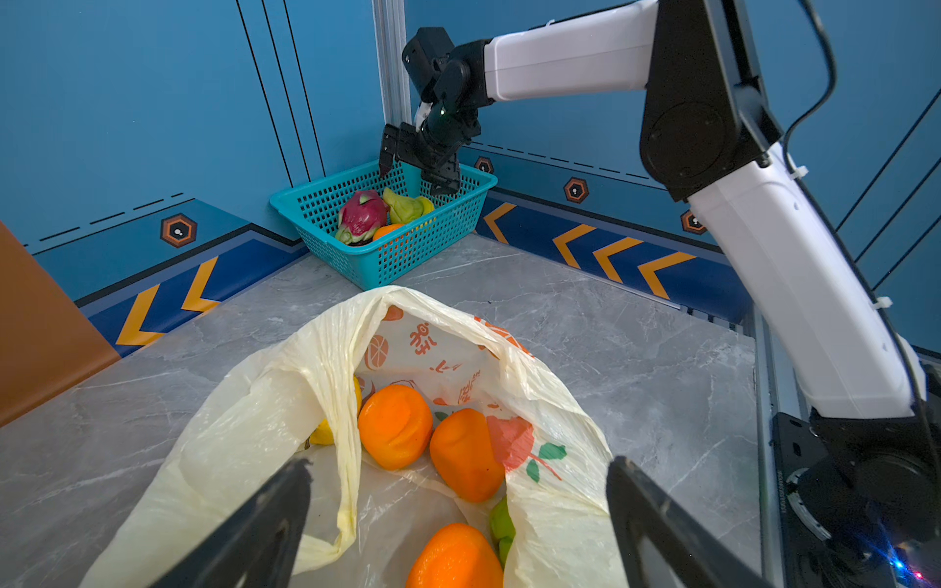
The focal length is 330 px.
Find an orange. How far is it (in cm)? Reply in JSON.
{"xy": [397, 423], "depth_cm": 32.5}
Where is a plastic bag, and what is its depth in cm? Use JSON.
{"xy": [436, 352], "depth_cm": 29.2}
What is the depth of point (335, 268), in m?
0.581
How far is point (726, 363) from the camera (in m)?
0.447
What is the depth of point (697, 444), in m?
0.364
